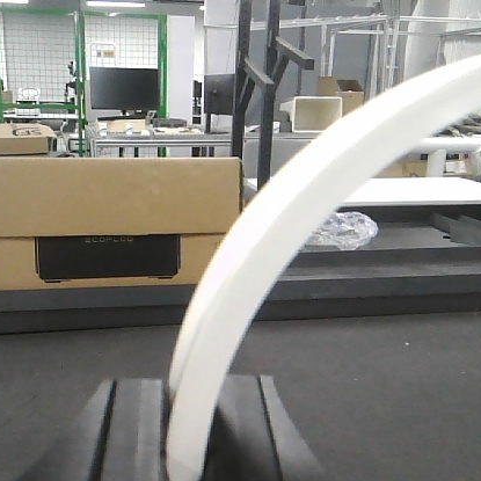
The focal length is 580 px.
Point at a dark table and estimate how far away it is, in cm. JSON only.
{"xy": [421, 406], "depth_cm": 76.5}
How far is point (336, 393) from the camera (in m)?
0.79
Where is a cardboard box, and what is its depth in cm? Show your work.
Pixel: (97, 221)
Endpoints: (100, 158), (100, 285)
Apparent span = 285 - 158 = 127 px
Actual span ~ 21.0 cm
Distance from the camera = focal length * actual span / apparent span = 580 * 21.0 / 127 = 95.9 cm
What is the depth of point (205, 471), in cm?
8.5
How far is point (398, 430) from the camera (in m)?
0.71
